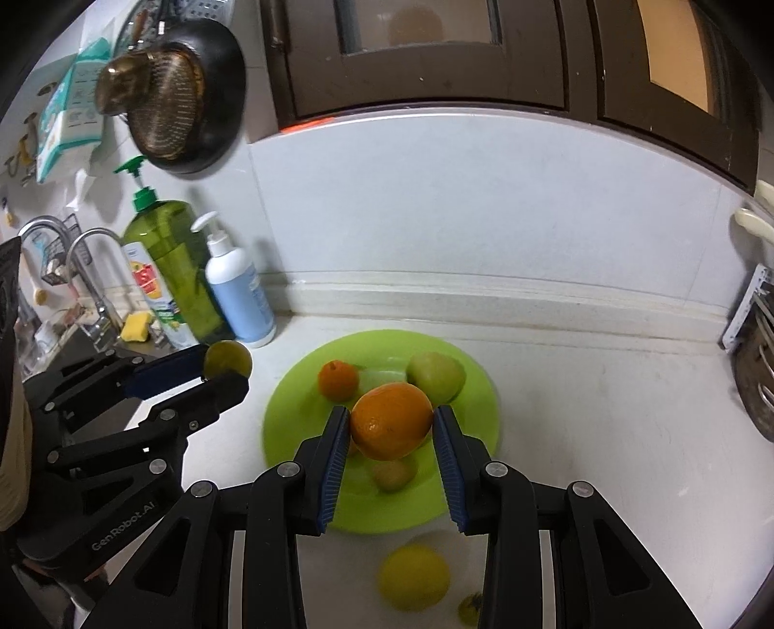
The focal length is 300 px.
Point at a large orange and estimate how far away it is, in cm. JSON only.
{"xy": [391, 422], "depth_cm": 10.7}
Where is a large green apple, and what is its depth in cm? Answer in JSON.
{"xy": [439, 374], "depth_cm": 25.7}
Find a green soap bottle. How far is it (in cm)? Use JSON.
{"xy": [168, 256], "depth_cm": 26.9}
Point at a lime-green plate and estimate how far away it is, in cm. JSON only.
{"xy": [296, 411], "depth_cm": 28.2}
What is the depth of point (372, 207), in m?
0.311
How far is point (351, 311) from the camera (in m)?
0.400
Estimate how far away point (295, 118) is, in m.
0.303
